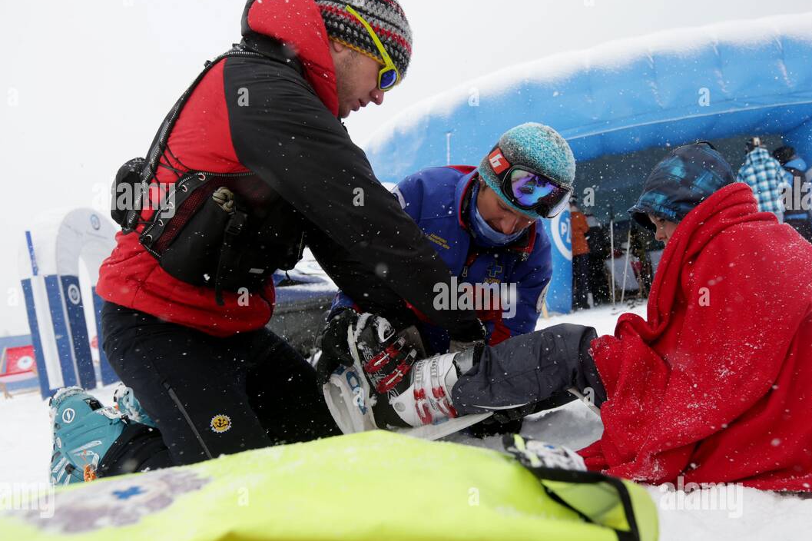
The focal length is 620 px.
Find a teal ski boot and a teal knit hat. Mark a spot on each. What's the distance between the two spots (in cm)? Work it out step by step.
Teal ski boot: pixel (81, 435), depth ≈ 131.2 cm
Teal knit hat: pixel (531, 157), depth ≈ 146.4 cm
Gap across the image ≈ 115.8 cm
Depth gap = 146.4 - 131.2 = 15.2 cm
Straight-line distance = √(gap across the image² + depth gap²) = √(115.8² + 15.2²) = 116.8 cm
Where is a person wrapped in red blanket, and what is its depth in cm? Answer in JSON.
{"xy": [705, 358], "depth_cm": 115.0}
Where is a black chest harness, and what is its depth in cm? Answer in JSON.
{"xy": [208, 215], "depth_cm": 112.7}
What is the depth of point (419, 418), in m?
1.42
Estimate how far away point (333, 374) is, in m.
1.46
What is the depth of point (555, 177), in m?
1.48
